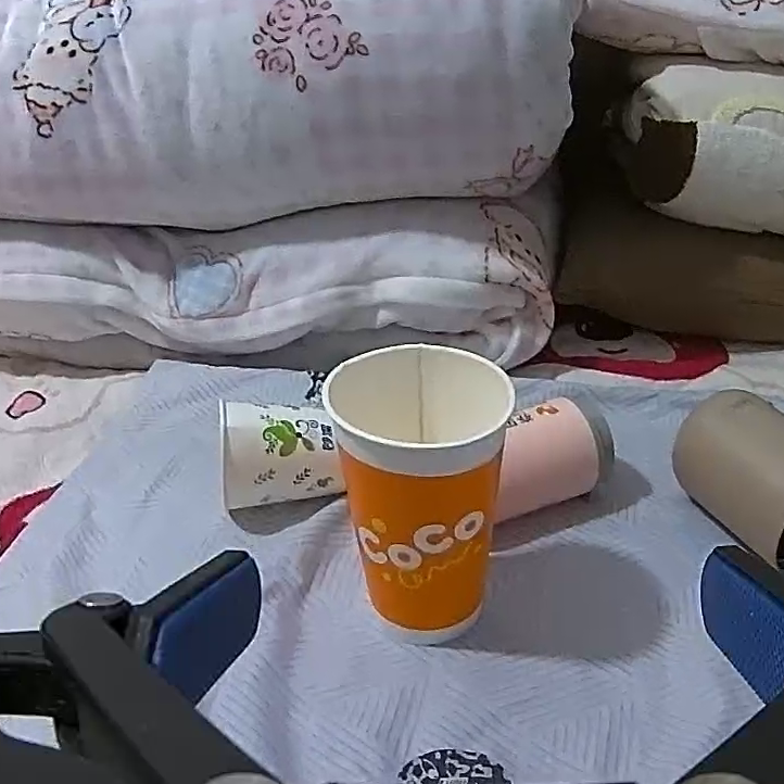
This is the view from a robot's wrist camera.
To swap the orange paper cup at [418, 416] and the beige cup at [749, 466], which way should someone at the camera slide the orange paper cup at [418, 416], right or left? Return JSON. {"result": "right"}
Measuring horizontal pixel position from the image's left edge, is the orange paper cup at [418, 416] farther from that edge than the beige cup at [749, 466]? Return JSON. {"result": "no"}
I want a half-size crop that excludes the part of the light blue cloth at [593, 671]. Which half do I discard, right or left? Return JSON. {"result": "right"}
